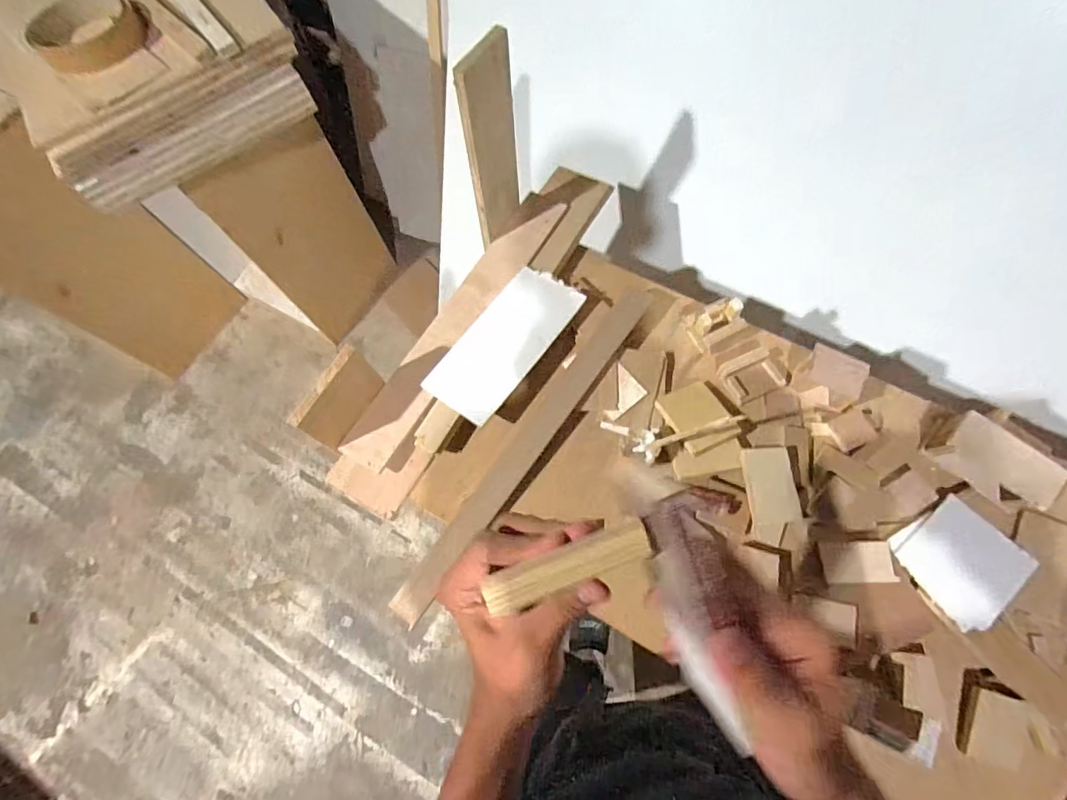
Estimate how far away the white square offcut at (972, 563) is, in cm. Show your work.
Edges: (911, 523), (1004, 613)
Real size ≈ 17.3 cm
Apparent size = sqrt((1004 - 911)^2 + (613 - 523)^2) = 129 px
Focal length ≈ 490 px
Depth = focal length * real size / apparent size = 490 * 17.3 / 129 = 65.7 cm
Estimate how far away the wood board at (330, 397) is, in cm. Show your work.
Edges: (364, 356), (307, 434)
Real size ≈ 14.0 cm
Apparent size = sqrt((364 - 307)^2 + (434 - 356)^2) = 97 px
Depth = focal length * real size / apparent size = 490 * 14.0 / 97 = 70.7 cm
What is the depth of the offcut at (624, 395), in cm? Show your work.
Edges: (605, 414), (638, 382)
Real size ≈ 7.3 cm
Apparent size = sqrt((638 - 605)^2 + (414 - 382)^2) = 46 px
Depth = focal length * real size / apparent size = 490 * 7.3 / 46 = 77.8 cm
